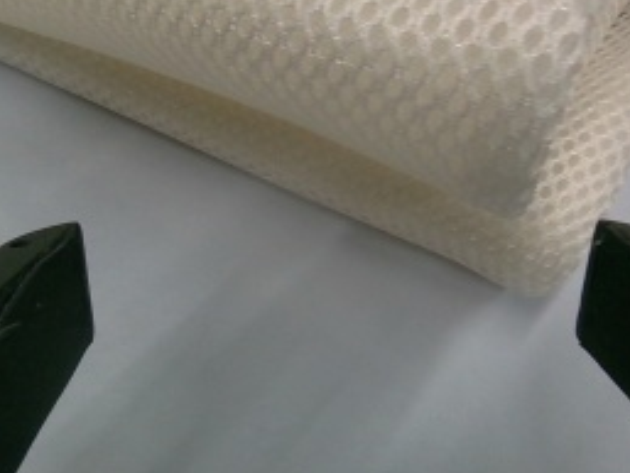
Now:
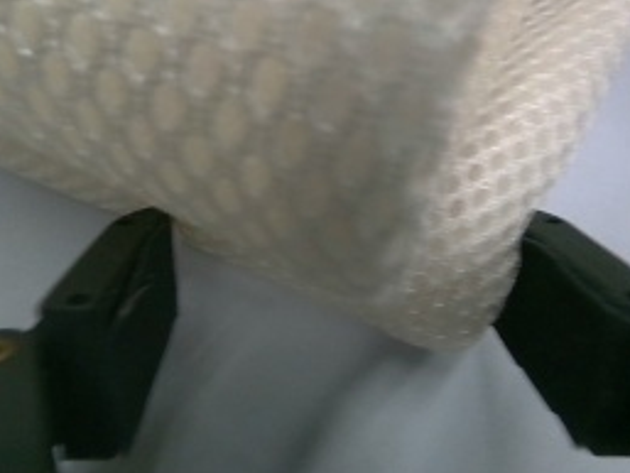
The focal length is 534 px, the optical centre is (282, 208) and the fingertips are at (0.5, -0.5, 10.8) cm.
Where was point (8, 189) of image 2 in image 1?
[164, 161]
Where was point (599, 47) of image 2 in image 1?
out of view
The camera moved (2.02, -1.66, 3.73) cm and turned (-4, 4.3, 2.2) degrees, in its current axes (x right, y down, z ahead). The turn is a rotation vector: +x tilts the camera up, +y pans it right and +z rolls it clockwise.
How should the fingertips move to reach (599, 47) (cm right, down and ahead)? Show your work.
Same point in image 1: out of view, so can't triangulate
Estimated depth ~ 9.4 cm
Right of the camera = (x - centre x) * depth / focal length = (599 - 282) * 9.4 / 534 = 5.6 cm
Down from the camera = (y - centre y) * depth / focal length = (47 - 208) * 9.4 / 534 = -2.8 cm
Offset = (right, down, depth) - fingertips = (5.6, -2.8, 9.4) - (0.5, -0.5, 10.8) = (5.1, -2.3, -1.4) cm
Between the fingers? no
